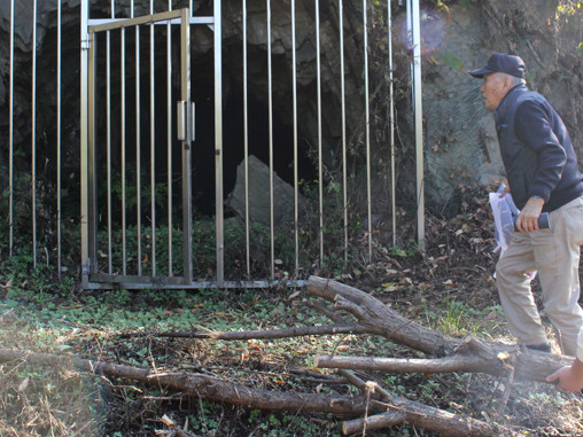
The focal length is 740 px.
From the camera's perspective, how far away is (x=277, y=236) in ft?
23.0

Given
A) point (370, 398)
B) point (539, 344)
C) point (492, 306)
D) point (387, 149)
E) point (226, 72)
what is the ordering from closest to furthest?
point (370, 398)
point (539, 344)
point (492, 306)
point (387, 149)
point (226, 72)

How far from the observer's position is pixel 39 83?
7.74 m

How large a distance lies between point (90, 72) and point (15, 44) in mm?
1434

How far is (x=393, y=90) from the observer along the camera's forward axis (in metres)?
6.82

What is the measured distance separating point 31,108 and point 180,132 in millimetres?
2600

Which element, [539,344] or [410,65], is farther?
[410,65]

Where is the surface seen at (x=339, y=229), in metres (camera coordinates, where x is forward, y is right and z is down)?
(6.83, 0.44, 0.10)

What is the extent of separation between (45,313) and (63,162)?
3.28 meters

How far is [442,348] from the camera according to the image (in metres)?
4.06

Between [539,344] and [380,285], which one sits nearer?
[539,344]

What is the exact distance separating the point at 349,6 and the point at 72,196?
3.77 m

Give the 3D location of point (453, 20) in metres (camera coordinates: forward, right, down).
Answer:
(7.23, 1.61, -1.97)

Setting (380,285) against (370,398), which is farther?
(380,285)

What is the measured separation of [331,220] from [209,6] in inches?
112

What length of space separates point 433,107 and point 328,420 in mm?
4119

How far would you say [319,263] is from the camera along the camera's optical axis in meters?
6.65

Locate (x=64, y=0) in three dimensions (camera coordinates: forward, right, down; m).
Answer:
(7.42, -2.33, -2.24)

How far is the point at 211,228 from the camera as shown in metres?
7.62

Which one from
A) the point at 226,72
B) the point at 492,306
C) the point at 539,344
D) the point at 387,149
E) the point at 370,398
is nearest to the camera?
the point at 370,398

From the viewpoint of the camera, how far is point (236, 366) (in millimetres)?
4207

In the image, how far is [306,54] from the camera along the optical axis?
791 centimetres

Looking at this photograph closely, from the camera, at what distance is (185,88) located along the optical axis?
6180mm
